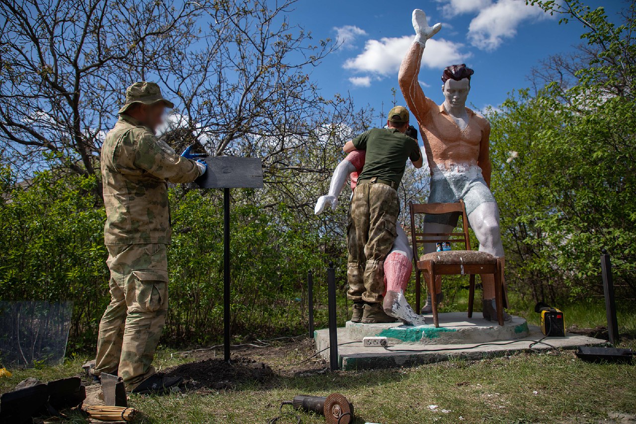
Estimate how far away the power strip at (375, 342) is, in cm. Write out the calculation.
Edges: (362, 341), (388, 342)
Physical size ≈ 23.2 cm
Size in the image = √((388 - 362)² + (342 - 341)²) = 26 px
Focal length ≈ 450 px
Depth = focal length · physical size / size in the image = 450 · 23.2 / 26 = 401.5 cm
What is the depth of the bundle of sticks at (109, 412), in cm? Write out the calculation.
Edges: (82, 408), (136, 412)
Physical size ≈ 28.1 cm
Size in the image = √((136 - 82)² + (412 - 408)²) = 54 px
Depth = focal length · physical size / size in the image = 450 · 28.1 / 54 = 234.2 cm
